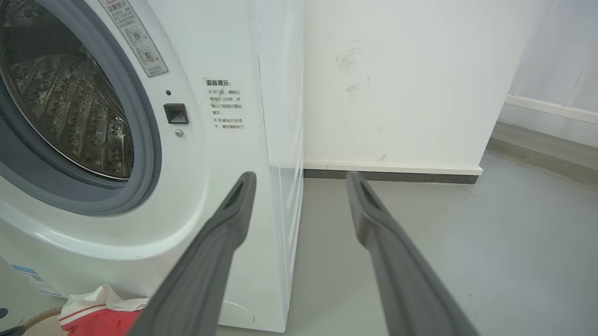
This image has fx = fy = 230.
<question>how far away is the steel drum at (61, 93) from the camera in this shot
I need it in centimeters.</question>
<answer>about 51.4cm</answer>
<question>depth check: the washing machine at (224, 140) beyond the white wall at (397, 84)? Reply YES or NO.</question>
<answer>NO</answer>
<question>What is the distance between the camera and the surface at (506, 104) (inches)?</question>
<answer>about 47.2in</answer>
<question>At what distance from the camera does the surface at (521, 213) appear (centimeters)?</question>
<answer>about 76.9cm</answer>
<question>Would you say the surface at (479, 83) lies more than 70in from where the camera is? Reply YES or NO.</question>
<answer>NO</answer>
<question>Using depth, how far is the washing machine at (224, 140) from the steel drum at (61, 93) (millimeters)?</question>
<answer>about 567mm</answer>
